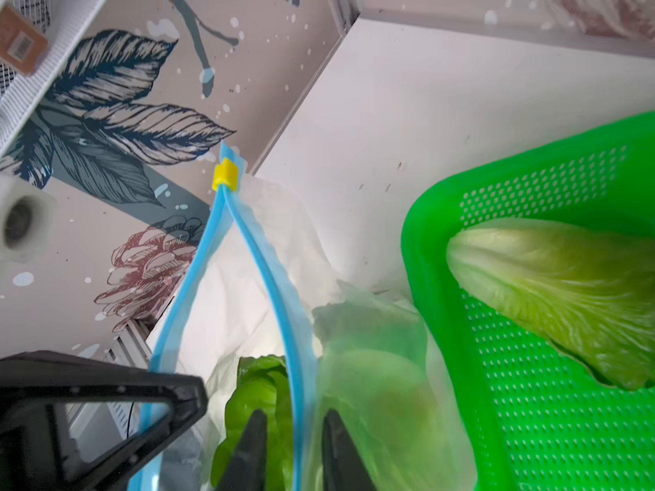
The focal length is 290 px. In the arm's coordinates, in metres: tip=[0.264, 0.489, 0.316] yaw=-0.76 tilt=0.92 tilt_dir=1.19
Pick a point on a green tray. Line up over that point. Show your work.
Green tray: pixel (548, 428)
Spot straight below the gripper: (302, 421)
Gap right in the picture ~ 0.134 m
Gap up in the picture ~ -0.027 m
Picture right, in the arm's axes = (cos(yaw), sin(yaw)) = (cos(-0.76), sin(-0.76)) = (0.725, -0.689)
Picture up, in the arm's axes = (-sin(yaw), cos(yaw)) = (0.689, 0.725)
Move = gap right * picture right + gap up * picture up = 0.134 * (0.725, -0.689) + (-0.027) * (0.689, 0.725) = (0.079, -0.112) m
Target = tip + move = (0.264, 0.489) + (0.079, -0.112) = (0.343, 0.377) m
Length of the move = sqrt(0.079**2 + (-0.112)**2) = 0.137 m
Lined up before the move (within 0.02 m)? 0.137 >= 0.02, so no
